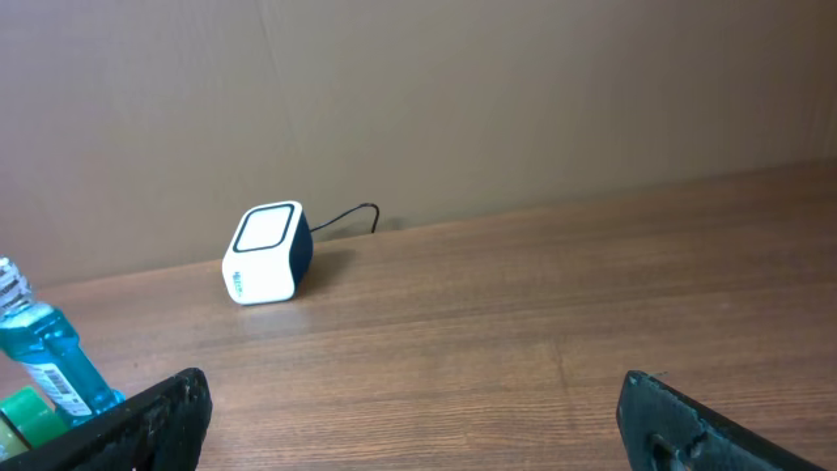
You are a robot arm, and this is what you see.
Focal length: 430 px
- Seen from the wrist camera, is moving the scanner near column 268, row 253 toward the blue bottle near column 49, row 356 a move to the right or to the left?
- left
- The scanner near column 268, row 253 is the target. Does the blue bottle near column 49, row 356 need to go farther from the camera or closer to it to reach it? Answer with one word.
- farther
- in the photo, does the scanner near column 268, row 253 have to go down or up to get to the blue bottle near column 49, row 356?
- down
